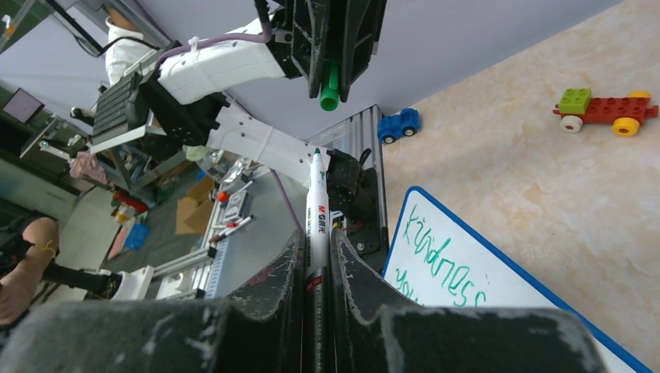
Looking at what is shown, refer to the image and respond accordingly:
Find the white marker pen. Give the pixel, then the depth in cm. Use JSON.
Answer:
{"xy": [317, 205], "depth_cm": 14.6}

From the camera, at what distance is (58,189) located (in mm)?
4415

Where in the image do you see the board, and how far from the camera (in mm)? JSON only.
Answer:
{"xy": [510, 291], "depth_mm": 305}

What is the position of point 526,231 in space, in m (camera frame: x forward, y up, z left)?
(0.472, -0.061, -0.278)

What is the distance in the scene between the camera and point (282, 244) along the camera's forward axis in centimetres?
77.2

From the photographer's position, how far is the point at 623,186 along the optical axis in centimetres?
43.0

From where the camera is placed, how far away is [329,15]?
0.200 m

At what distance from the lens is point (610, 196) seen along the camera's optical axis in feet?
1.418

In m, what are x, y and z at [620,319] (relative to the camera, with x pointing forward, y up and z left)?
(0.364, -0.143, -0.318)

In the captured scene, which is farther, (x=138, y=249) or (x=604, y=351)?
(x=138, y=249)

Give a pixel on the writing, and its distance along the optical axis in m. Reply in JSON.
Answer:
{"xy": [440, 260], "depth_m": 0.392}

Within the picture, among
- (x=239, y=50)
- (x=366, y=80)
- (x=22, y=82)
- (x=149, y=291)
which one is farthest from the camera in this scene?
(x=22, y=82)

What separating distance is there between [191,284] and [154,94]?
2.019 ft

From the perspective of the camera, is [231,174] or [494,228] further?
[231,174]

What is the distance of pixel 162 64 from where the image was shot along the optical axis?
1.464 ft

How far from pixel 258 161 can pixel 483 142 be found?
396 millimetres

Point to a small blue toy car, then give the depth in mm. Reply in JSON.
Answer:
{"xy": [398, 125], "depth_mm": 720}

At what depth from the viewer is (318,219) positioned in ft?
0.458

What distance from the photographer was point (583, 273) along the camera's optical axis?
0.406m

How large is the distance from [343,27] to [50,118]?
413.1 centimetres

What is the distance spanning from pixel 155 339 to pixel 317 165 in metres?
0.142
